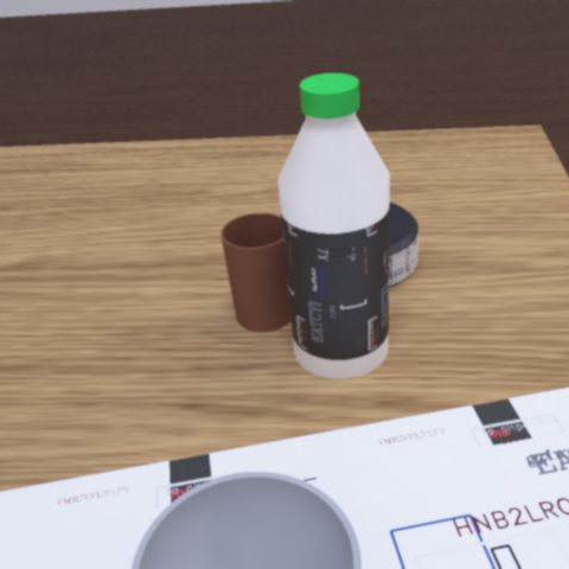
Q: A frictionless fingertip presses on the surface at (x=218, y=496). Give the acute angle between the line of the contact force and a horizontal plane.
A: 16 degrees
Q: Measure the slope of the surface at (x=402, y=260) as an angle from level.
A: 90 degrees
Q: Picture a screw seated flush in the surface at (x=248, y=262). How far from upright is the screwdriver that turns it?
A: 89 degrees
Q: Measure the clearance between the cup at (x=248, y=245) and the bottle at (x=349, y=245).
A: 1.1cm
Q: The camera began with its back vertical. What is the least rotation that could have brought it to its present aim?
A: 35 degrees
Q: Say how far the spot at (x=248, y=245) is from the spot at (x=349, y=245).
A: 12.2cm
